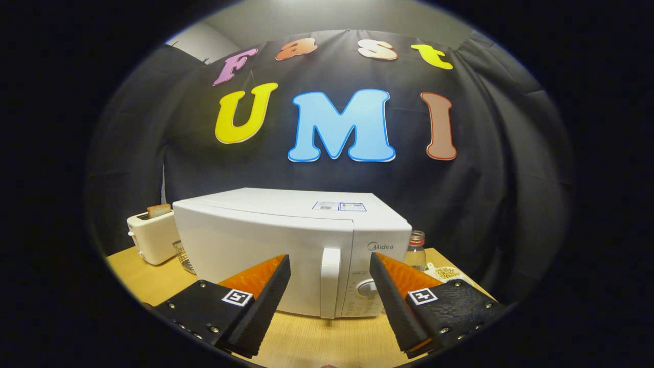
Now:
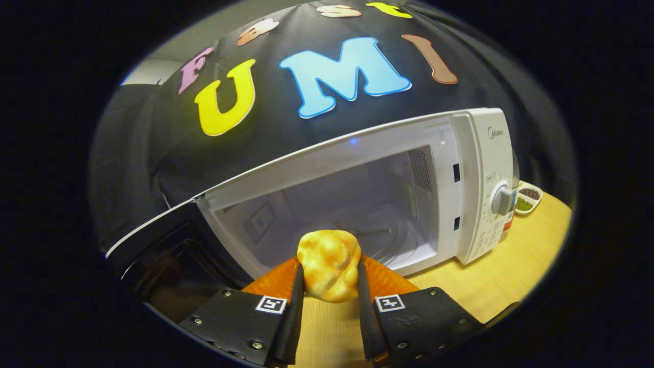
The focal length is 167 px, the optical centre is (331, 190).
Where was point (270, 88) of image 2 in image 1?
[279, 118]
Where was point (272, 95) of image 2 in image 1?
[278, 126]
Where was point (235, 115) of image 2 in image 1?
[242, 133]
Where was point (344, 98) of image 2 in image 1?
[328, 154]
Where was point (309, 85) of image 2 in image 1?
[306, 131]
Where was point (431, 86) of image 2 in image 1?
[421, 159]
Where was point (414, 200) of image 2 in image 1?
hidden
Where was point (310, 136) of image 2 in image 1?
[289, 177]
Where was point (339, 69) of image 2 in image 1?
[337, 123]
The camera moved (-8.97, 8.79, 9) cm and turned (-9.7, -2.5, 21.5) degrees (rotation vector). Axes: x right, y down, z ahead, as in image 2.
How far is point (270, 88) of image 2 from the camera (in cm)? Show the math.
Same point in image 1: (279, 118)
Lens distortion: too large to triangulate
Depth ~ 41.4 cm
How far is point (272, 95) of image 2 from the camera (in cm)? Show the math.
Same point in image 1: (278, 126)
Lens distortion: too large to triangulate
Depth ~ 42.2 cm
